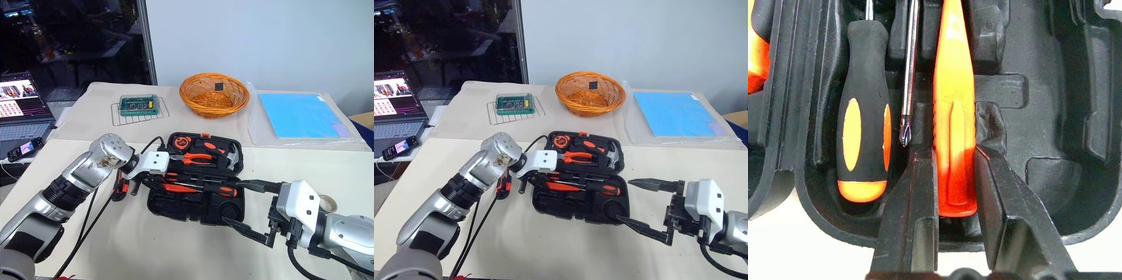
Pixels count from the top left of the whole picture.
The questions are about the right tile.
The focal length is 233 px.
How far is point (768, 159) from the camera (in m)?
0.090
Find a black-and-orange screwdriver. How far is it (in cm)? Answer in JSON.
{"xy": [863, 117], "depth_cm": 9.6}
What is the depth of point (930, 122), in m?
0.106
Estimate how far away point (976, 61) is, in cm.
10.8
